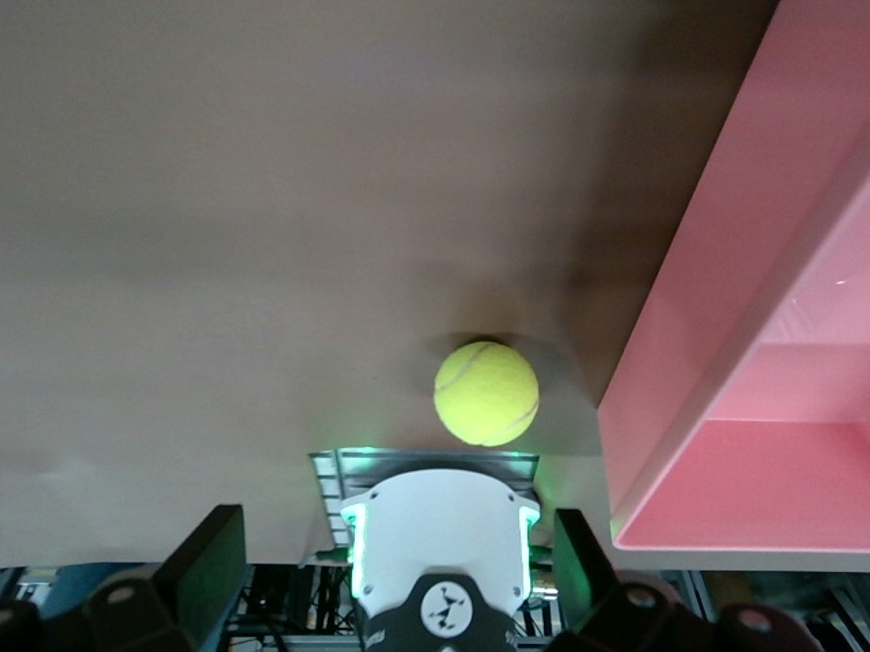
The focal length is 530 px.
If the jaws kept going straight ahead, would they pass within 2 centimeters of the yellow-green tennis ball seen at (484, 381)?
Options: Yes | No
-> No
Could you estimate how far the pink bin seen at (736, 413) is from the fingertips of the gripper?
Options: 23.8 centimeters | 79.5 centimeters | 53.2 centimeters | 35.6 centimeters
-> 35.6 centimeters
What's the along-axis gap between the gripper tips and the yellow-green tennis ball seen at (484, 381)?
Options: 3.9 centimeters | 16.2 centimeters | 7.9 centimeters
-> 16.2 centimeters
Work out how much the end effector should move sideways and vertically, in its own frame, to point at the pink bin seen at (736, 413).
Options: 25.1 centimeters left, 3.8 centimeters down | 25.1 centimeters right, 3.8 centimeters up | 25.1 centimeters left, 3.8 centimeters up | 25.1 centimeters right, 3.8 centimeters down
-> 25.1 centimeters right, 3.8 centimeters down
